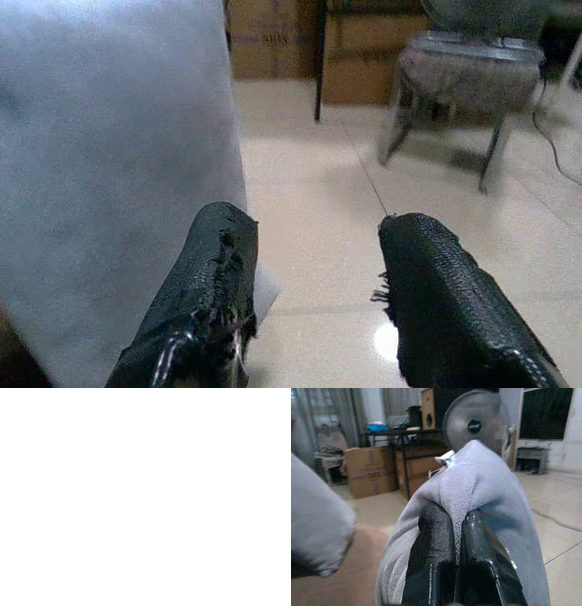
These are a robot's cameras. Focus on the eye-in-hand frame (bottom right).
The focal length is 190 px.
The distance from the camera to point x=484, y=419 is one hundred twenty-five centimetres.
Relative to the camera, point x=311, y=526 sits at a depth of forty-one centimetres.
The distance from the camera to point x=324, y=581 is forty centimetres.
From where the picture was taken, point x=352, y=561 is about forty-seven centimetres away.
